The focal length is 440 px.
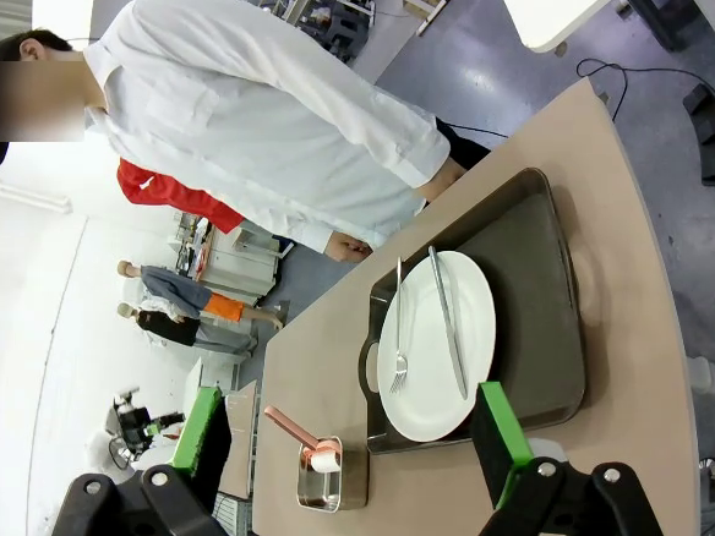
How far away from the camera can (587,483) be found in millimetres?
87

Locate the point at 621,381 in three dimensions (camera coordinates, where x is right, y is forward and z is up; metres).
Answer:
(0.238, 0.341, -0.101)

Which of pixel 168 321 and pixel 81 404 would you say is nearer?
pixel 81 404

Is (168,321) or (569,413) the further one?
(168,321)

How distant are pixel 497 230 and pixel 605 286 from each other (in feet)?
0.604

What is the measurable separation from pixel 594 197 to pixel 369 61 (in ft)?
12.536

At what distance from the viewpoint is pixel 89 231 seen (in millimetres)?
4945

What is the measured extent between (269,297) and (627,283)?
16.833ft

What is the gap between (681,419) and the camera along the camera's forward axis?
0.277 m

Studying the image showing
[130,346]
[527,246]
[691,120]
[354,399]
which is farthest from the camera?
[130,346]

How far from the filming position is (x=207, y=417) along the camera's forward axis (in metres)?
0.118

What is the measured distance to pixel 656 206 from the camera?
110.4 cm

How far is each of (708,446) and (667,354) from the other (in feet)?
2.779

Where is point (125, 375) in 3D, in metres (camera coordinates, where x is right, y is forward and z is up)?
(-2.709, 4.589, -1.235)

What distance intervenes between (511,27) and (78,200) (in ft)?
16.752

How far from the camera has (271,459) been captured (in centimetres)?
108.6

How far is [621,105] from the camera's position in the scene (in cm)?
128.1

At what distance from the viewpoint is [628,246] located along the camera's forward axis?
0.369 m

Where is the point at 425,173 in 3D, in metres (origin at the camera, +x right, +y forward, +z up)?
(0.099, 0.633, 0.139)

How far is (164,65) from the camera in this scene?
1.859 feet

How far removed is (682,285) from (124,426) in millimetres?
1502

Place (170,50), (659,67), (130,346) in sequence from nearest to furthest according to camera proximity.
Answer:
(170,50), (659,67), (130,346)

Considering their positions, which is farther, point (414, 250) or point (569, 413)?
point (414, 250)
